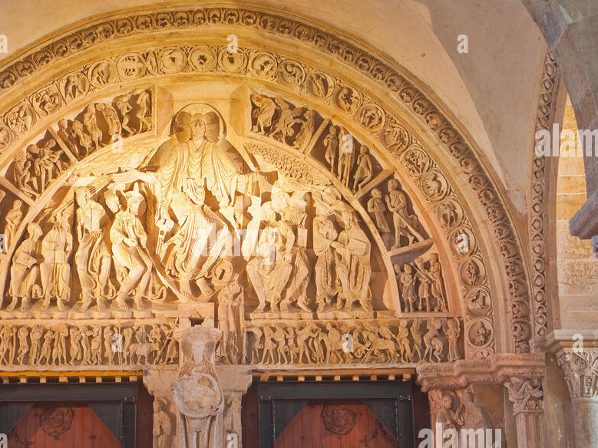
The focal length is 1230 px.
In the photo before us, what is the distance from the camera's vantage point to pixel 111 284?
11.3 metres

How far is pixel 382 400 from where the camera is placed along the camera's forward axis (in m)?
11.2

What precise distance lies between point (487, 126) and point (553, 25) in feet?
10.8

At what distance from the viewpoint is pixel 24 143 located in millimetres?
11433

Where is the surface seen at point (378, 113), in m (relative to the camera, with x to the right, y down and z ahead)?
(0.74, -1.04, 11.62)

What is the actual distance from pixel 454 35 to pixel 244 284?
9.67 feet

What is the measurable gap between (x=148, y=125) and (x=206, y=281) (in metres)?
1.62

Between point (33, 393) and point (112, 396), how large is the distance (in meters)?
0.73

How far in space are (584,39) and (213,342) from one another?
4777 mm

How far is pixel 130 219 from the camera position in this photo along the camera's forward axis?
11.4 meters

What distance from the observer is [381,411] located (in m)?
11.2

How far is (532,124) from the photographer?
1059 cm

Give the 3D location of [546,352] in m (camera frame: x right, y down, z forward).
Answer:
(2.11, 1.10, 10.57)

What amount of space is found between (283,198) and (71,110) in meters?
2.17

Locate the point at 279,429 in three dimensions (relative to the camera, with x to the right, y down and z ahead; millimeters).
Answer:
(-173, 1877, 11112)

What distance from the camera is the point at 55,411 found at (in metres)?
11.1

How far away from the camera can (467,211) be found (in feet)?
36.9

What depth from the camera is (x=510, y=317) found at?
1082 centimetres
